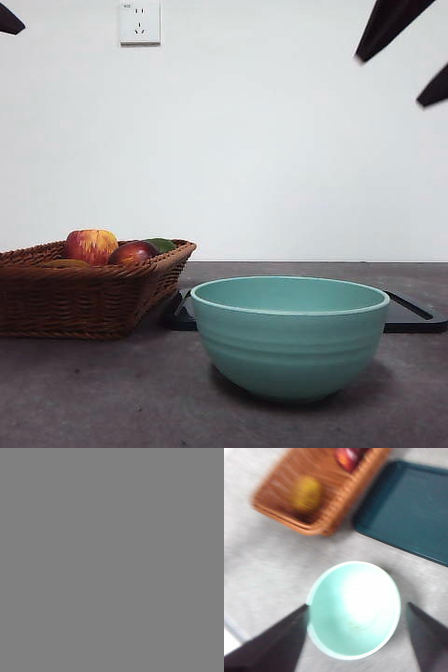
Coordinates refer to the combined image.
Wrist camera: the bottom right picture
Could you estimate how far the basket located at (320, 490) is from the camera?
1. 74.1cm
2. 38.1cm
2. 38.1cm
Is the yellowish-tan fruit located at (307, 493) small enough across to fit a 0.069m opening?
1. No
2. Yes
2. Yes
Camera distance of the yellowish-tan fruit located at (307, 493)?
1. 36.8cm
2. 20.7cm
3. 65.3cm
1. 36.8cm
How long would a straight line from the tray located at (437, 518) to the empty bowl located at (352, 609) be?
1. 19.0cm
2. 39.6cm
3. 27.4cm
1. 19.0cm
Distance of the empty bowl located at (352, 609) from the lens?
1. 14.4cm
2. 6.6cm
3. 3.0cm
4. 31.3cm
4. 31.3cm
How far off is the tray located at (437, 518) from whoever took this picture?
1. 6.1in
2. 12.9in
2. 12.9in
